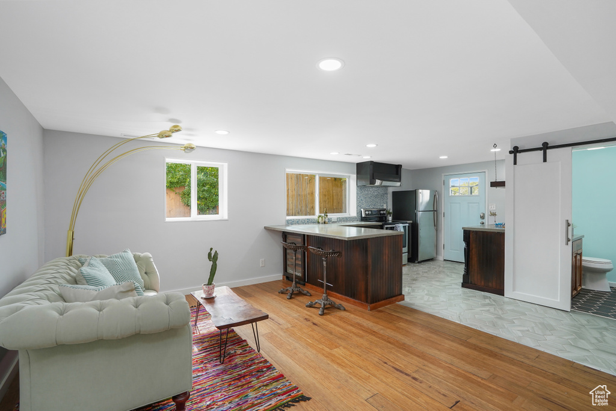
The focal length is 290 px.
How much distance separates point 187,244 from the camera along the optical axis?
4336 mm

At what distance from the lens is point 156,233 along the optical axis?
410cm

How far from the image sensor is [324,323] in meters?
3.24

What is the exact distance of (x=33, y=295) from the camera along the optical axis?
5.19 feet

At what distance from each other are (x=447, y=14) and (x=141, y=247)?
4.17 m

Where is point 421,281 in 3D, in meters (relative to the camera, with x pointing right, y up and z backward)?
(1.92, -1.30, -4.99)

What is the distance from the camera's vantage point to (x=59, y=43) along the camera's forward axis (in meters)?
1.57

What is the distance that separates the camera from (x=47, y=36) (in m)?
1.50

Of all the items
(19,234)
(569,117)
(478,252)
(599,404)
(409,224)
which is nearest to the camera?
(599,404)

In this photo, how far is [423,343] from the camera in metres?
2.76

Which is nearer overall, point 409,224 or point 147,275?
point 147,275

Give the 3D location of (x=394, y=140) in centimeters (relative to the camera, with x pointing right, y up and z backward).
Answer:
(119, 89, -404)

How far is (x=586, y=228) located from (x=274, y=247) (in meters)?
5.24

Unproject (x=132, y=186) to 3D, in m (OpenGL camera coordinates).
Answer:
(-2.35, 0.25, -3.93)

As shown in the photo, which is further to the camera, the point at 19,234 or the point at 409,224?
the point at 409,224

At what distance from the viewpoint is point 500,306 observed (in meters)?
3.71

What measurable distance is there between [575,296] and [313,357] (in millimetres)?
4036

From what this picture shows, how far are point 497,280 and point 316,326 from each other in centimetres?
284

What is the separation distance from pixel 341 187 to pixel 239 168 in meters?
2.46

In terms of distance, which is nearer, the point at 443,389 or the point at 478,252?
the point at 443,389

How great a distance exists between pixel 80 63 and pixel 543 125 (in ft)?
14.0

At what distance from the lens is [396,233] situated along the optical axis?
13.0 ft

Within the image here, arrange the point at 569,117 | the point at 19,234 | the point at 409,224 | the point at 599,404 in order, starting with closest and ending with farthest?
the point at 599,404, the point at 19,234, the point at 569,117, the point at 409,224
